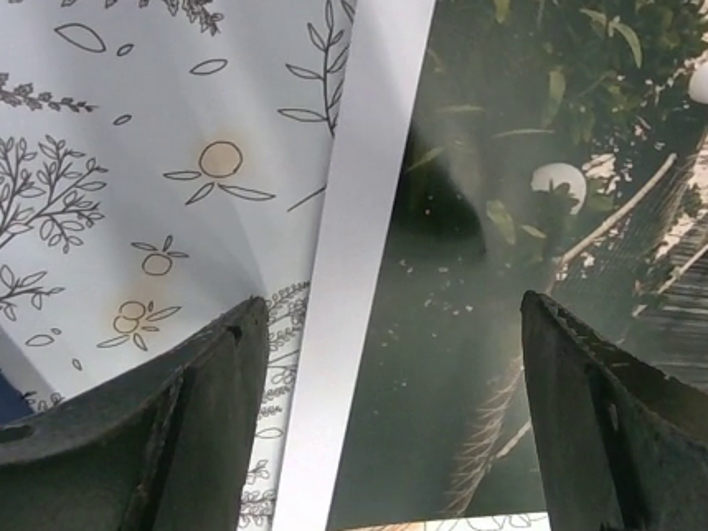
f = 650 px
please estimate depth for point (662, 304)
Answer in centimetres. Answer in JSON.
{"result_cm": 18.3}
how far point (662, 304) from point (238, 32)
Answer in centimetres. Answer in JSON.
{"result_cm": 13.9}
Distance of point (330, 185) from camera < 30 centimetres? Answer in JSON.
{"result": true}
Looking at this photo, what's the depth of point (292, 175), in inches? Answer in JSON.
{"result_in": 5.5}
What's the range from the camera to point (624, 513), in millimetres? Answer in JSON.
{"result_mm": 81}
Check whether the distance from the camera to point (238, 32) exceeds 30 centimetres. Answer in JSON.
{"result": false}
